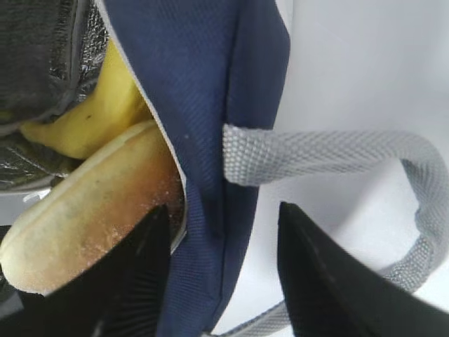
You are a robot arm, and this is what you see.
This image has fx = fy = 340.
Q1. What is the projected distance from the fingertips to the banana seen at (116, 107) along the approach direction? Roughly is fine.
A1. About 10cm along the axis.

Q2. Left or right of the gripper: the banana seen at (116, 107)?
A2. Confirmed: left.

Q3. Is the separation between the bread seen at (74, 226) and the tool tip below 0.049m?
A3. nope

